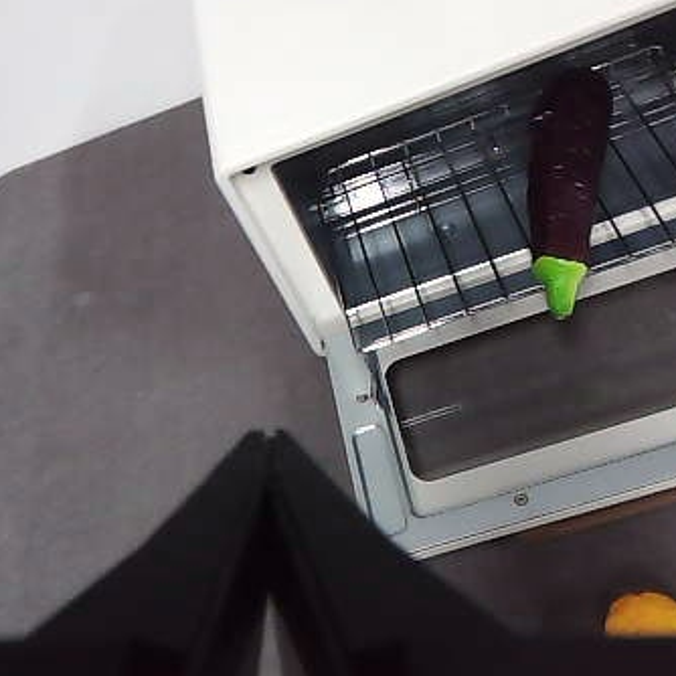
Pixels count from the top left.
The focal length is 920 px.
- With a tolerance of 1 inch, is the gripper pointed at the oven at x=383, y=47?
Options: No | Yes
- No
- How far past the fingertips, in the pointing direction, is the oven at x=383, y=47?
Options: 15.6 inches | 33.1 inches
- 15.6 inches
